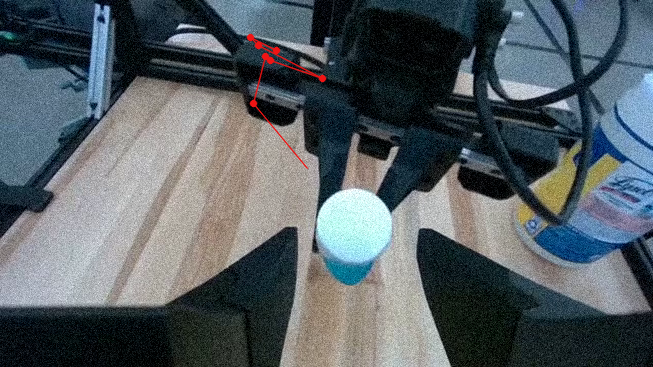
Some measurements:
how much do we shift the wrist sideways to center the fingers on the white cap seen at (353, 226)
0.3 cm left

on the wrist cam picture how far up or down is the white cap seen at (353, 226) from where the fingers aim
1.0 cm up

